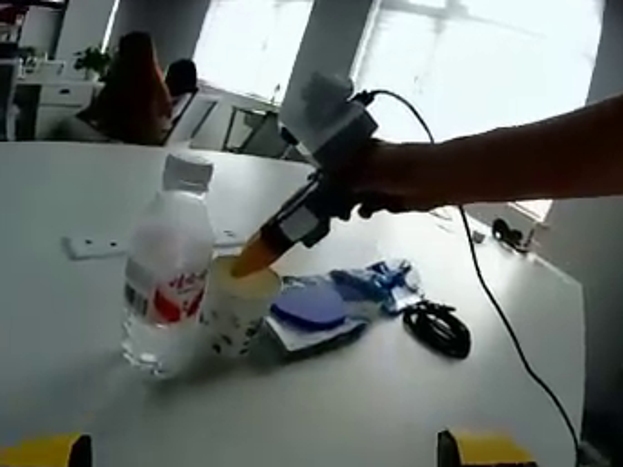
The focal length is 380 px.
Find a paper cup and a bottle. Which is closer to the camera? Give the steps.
Paper cup: at (237, 308), depth: about 31.2 cm
Bottle: at (171, 249), depth: about 24.9 cm
Depths: 24.9 < 31.2
Answer: bottle
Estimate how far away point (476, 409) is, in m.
0.38
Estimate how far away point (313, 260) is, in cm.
62.2
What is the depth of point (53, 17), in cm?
445.0
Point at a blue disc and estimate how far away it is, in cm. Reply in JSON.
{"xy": [313, 308], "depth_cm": 46.1}
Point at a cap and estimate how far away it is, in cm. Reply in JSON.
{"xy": [187, 171], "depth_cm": 23.8}
